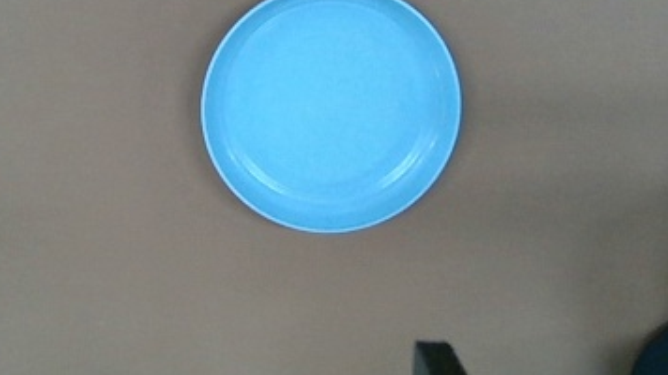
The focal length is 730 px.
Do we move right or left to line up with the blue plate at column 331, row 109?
right
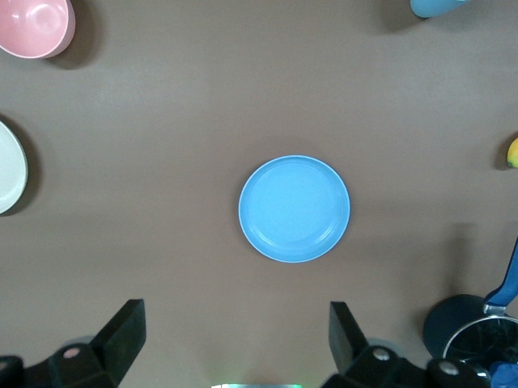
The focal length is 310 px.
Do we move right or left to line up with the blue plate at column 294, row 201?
right
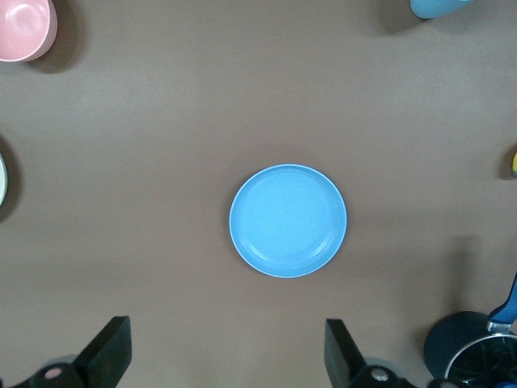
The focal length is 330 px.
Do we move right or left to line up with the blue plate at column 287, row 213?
right
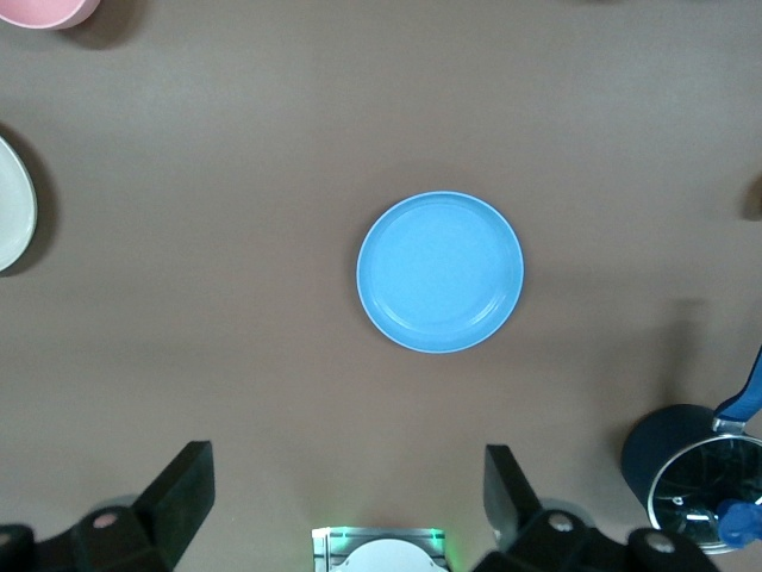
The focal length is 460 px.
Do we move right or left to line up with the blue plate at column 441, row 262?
right
